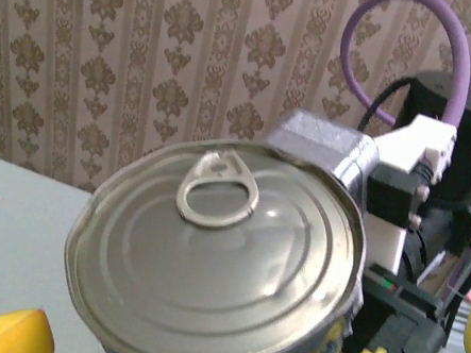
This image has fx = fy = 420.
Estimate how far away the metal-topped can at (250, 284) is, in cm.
9.2
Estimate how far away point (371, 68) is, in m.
0.662
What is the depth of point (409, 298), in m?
0.171
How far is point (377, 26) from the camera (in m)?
0.632
